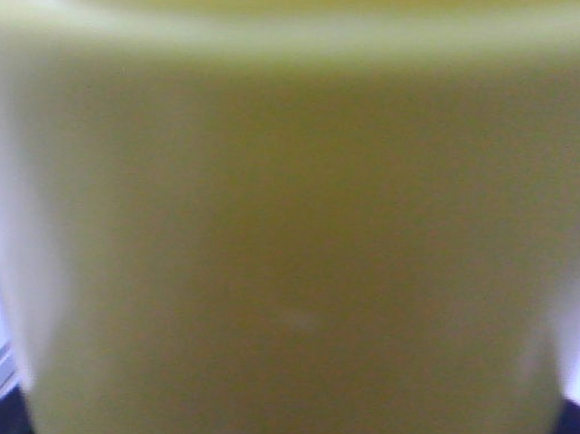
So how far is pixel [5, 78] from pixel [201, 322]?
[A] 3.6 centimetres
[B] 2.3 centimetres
[A] 3.6 centimetres
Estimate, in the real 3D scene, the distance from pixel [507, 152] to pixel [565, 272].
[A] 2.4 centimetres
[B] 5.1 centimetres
[A] 2.4 centimetres
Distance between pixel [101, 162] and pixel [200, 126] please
1.0 centimetres.
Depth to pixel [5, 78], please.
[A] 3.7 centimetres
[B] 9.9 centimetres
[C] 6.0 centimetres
[C] 6.0 centimetres
